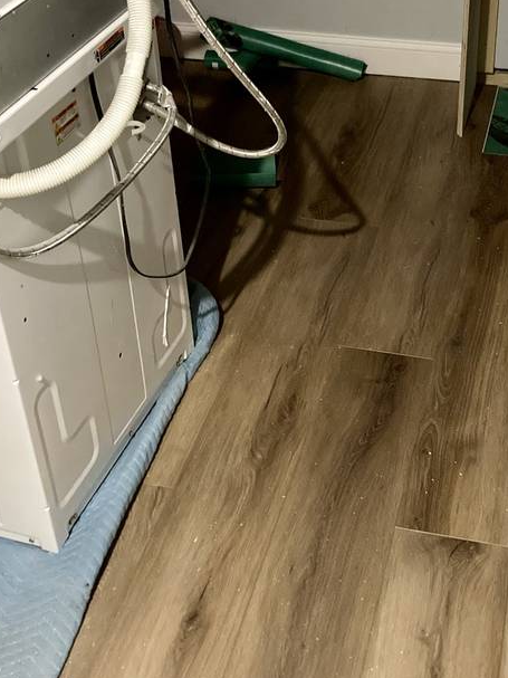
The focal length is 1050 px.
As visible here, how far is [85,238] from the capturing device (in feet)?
5.01

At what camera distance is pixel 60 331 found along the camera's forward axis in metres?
1.51

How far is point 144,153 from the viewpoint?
1.53 meters

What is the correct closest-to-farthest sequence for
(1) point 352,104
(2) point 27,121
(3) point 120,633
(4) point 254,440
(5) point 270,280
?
(2) point 27,121 → (3) point 120,633 → (4) point 254,440 → (5) point 270,280 → (1) point 352,104

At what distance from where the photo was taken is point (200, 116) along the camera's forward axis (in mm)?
2695

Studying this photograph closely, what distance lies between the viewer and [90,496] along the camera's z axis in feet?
5.66

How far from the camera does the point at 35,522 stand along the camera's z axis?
1.62 metres

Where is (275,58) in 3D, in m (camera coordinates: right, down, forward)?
(0.06, -0.77, 2.84)

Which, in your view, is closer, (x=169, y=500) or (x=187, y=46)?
(x=169, y=500)

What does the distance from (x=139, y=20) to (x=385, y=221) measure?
1.12 metres

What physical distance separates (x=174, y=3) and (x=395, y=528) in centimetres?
176

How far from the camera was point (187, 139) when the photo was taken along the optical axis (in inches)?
98.2

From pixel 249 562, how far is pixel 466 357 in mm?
609

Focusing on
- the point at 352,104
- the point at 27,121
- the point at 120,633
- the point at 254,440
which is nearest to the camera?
the point at 27,121

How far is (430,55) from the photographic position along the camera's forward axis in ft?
9.17

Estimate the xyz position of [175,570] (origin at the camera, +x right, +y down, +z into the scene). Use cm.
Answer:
(-12, 36, 164)

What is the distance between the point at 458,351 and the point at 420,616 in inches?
23.8

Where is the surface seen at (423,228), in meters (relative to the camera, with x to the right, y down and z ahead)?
(0.38, -0.25, 2.30)

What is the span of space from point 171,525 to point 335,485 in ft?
0.91

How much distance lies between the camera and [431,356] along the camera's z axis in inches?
77.9

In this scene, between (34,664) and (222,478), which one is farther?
(222,478)

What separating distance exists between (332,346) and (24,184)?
2.93 ft

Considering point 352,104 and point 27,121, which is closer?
point 27,121
